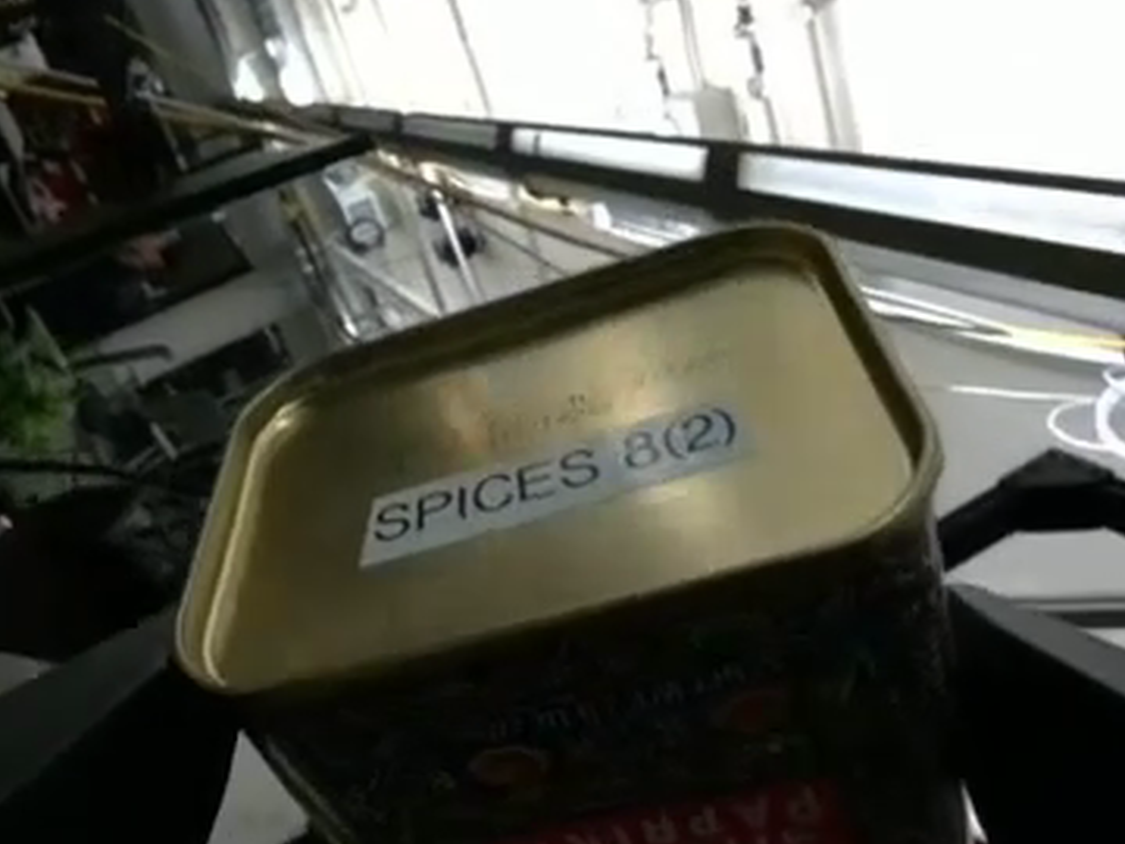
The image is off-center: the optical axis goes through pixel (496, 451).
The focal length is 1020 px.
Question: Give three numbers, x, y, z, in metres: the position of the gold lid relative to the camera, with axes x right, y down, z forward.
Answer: (0.013, -0.001, 0.095)

